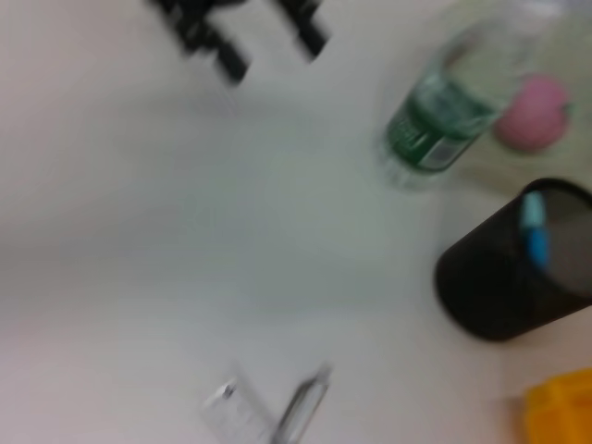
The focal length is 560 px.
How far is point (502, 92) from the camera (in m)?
0.354
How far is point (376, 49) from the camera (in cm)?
50.4
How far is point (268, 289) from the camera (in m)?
0.369
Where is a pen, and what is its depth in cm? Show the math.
Location: (302, 412)
Endpoints: (291, 399), (315, 412)
Size in pixels = √((315 − 291)² + (412 − 399)²) = 27 px
Physical size ≈ 1.6 cm
Distance = focal length × physical size / size in pixels = 560 × 1.6 / 27 = 33.2 cm
